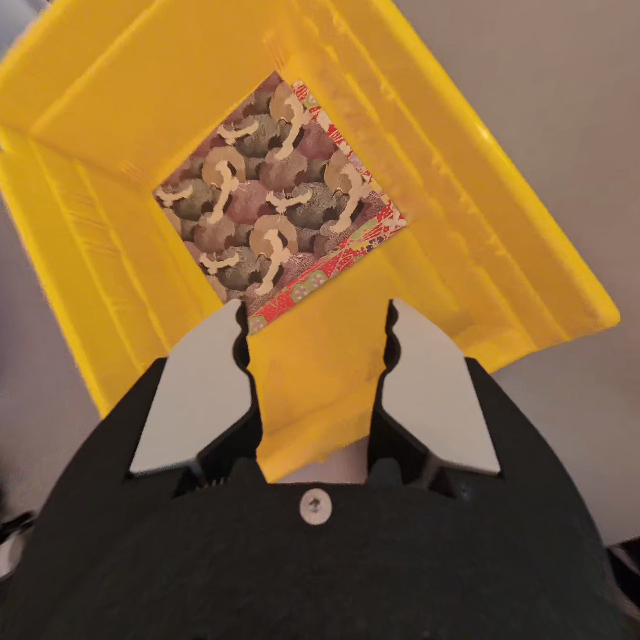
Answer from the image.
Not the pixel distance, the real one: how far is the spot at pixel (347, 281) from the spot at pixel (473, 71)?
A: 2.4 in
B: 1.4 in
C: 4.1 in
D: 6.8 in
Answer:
D
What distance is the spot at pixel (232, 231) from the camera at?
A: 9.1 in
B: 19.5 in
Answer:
A
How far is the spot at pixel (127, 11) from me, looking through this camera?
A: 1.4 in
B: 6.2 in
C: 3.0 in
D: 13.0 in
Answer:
B
